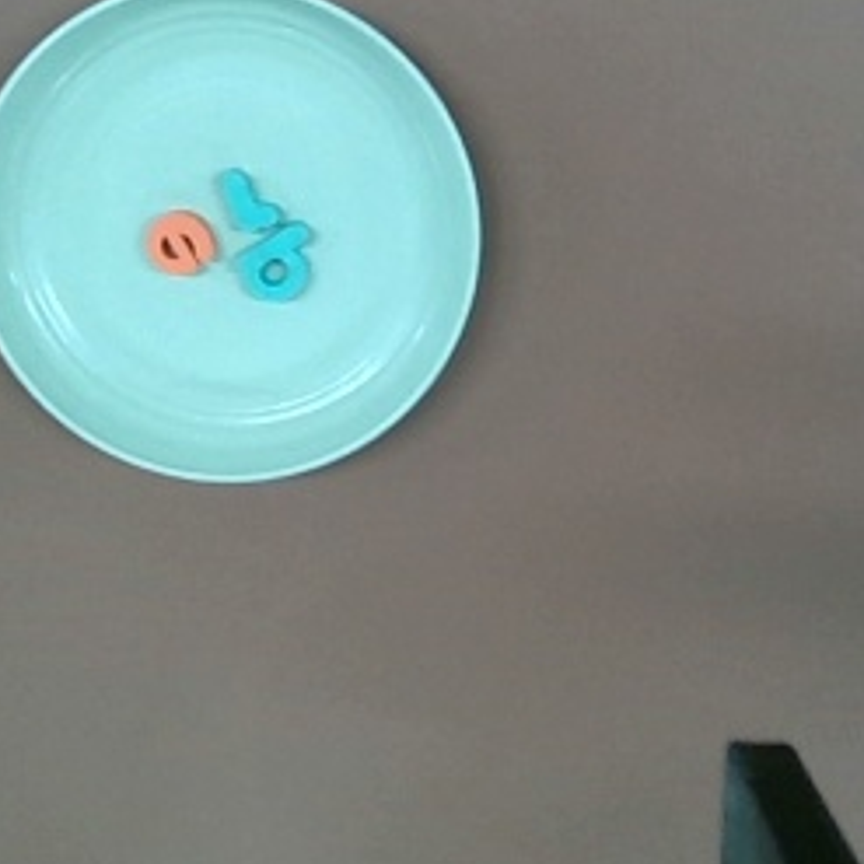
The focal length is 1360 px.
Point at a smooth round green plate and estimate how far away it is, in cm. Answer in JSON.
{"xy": [176, 82], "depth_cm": 52.5}
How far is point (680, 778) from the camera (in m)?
0.595
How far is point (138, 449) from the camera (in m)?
0.544
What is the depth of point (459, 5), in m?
0.524
